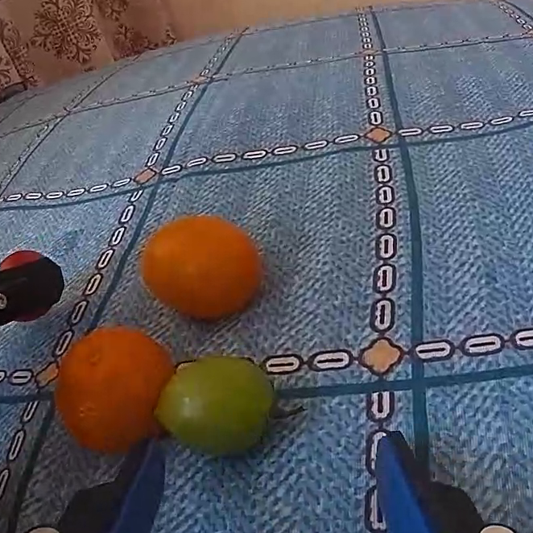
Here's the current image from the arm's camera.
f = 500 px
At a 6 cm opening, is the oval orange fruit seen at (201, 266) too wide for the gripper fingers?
nope
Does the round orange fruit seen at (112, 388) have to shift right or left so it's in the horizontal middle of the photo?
right
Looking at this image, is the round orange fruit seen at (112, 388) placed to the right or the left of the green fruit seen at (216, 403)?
left
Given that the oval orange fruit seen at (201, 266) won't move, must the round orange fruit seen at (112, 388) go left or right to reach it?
right
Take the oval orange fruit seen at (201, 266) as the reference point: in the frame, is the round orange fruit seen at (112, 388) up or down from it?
down
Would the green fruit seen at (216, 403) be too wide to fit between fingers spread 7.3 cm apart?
nope
